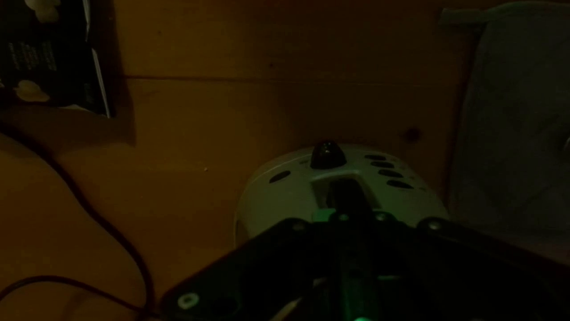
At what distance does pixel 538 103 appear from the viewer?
283 millimetres

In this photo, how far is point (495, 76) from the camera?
0.901ft

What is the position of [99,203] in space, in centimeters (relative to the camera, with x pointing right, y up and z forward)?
(-16.7, -3.7, 29.2)

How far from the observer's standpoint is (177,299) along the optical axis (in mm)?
85

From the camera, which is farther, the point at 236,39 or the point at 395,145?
the point at 395,145

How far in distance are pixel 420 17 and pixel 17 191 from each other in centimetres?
36.9

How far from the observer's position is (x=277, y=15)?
0.836 feet

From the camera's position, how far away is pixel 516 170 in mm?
302

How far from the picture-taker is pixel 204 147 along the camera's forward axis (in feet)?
0.928

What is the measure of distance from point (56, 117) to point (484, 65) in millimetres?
355

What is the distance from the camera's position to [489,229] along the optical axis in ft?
1.056

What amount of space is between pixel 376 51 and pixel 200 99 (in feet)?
0.490

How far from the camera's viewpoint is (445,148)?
29.7 centimetres

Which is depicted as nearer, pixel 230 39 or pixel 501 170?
pixel 230 39

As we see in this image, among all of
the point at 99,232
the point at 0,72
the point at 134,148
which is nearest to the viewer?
the point at 0,72

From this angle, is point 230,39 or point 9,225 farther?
point 9,225

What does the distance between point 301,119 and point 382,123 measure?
7.2cm

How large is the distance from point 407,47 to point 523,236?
225mm

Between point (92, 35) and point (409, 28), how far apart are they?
9.51 inches

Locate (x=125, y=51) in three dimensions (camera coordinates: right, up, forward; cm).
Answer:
(-12.6, 8.6, 25.6)

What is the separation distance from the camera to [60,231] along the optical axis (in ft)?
0.976

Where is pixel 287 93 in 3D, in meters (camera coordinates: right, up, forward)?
(0.000, 0.058, 0.273)

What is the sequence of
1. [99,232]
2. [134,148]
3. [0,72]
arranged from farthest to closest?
[99,232]
[134,148]
[0,72]
